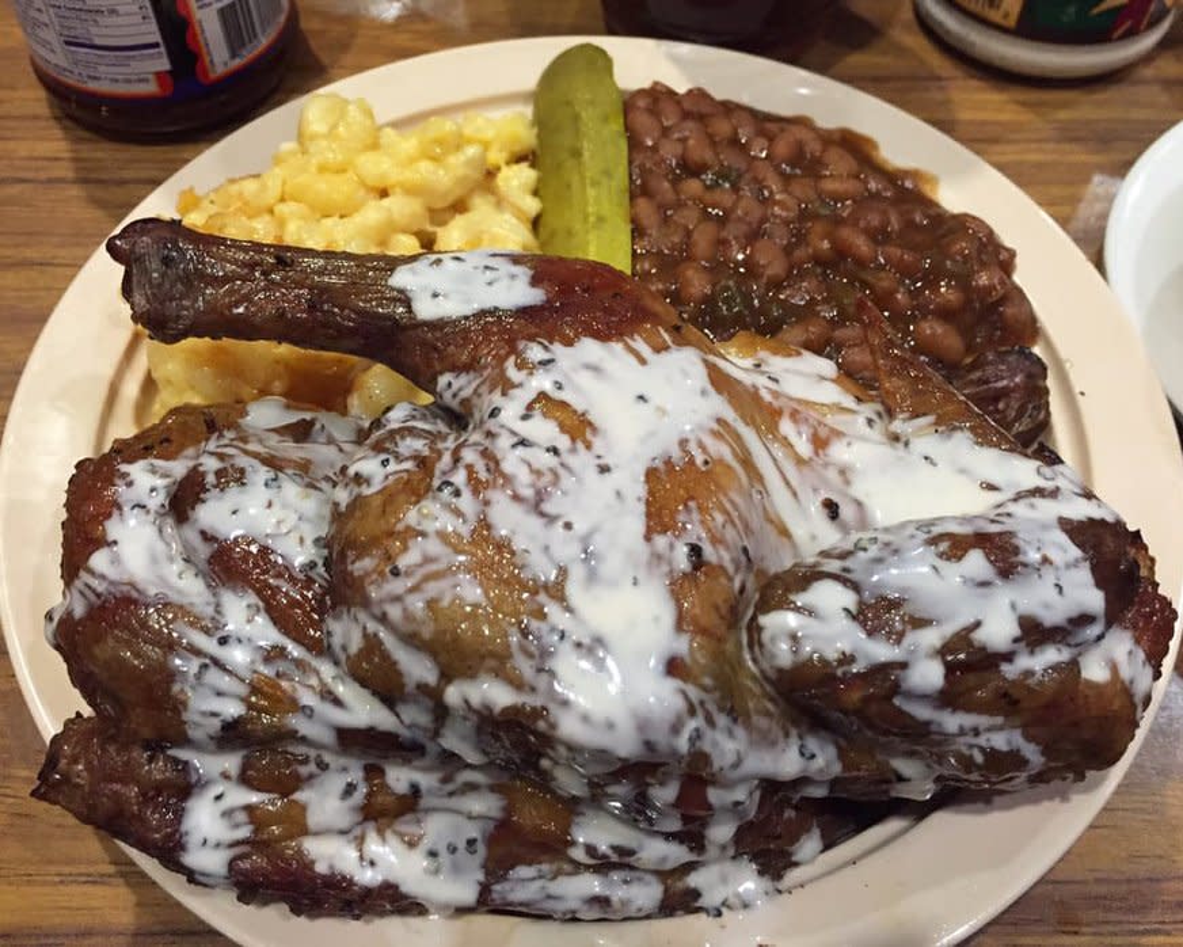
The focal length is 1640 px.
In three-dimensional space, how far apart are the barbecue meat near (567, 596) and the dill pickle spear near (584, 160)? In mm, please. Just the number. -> 156
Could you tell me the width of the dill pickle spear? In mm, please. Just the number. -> 24
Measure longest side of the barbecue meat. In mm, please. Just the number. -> 224
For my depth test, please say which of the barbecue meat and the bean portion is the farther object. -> bean portion
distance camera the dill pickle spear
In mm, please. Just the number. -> 428
